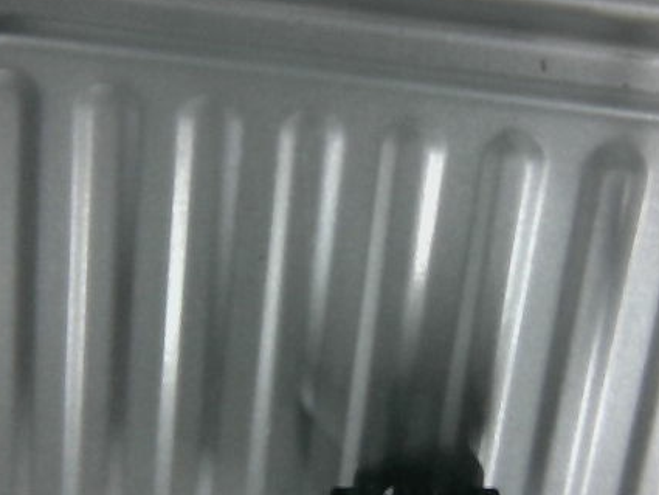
Operator: Quick one: depth of point x=648, y=5, in mm?
Robot: 133
Operator: Camera-to-point x=33, y=370 range, in mm?
Robot: 155
Operator: Please estimate how far point x=648, y=5 lies from point x=58, y=439. (in mm)
Robot: 149
